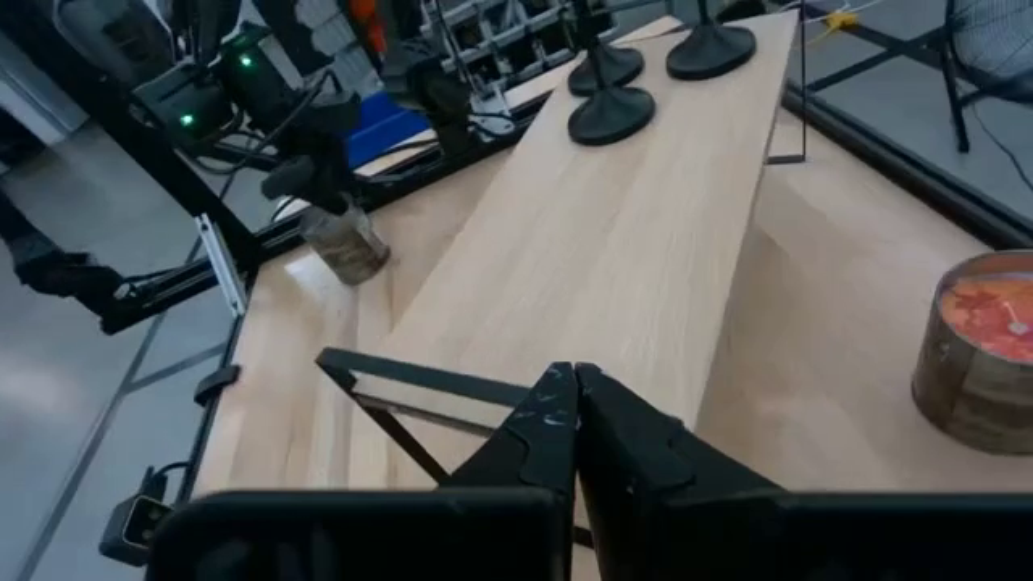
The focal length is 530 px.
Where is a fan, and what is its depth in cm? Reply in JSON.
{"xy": [988, 26], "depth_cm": 137.3}
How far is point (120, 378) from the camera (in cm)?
269.5
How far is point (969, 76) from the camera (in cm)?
147.6
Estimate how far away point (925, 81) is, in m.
1.84
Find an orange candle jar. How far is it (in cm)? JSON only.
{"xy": [974, 373], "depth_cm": 26.7}
